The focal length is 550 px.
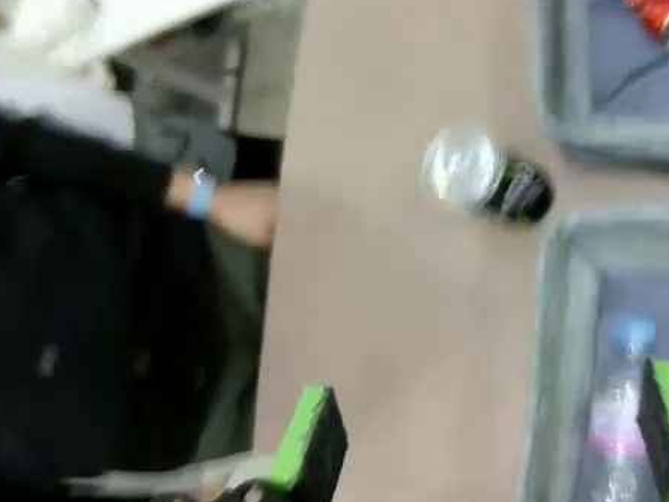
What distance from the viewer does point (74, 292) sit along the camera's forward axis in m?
0.514

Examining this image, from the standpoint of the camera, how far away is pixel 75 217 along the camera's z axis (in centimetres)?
54.2

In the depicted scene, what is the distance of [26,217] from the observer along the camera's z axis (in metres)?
0.500

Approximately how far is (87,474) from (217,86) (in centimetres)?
166.3

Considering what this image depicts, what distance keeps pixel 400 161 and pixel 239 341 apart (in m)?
0.318

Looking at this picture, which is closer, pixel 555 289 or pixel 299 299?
pixel 555 289

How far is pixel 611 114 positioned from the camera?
39.9cm

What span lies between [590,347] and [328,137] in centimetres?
34.7

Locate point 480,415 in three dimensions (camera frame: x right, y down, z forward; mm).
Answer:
(125, 144, 449)

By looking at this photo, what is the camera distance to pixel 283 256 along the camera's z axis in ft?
1.971

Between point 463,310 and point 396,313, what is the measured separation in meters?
0.069

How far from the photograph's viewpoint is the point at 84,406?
20.07 inches

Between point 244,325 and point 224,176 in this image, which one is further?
point 224,176

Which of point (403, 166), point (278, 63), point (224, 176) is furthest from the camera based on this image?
point (278, 63)

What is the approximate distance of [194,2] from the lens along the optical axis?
78.4 cm

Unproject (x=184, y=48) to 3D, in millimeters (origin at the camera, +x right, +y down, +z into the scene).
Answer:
(-644, -838, 2127)

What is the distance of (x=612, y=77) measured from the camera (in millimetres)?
401

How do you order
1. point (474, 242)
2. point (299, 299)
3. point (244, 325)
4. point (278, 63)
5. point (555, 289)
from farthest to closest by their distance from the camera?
point (278, 63) > point (244, 325) > point (299, 299) > point (474, 242) > point (555, 289)

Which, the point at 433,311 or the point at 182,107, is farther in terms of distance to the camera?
the point at 182,107

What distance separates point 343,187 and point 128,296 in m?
0.259

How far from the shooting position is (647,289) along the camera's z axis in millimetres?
371

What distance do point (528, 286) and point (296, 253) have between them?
10.02 inches

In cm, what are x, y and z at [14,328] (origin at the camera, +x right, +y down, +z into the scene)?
(-31.0, 7.4, 46.0)
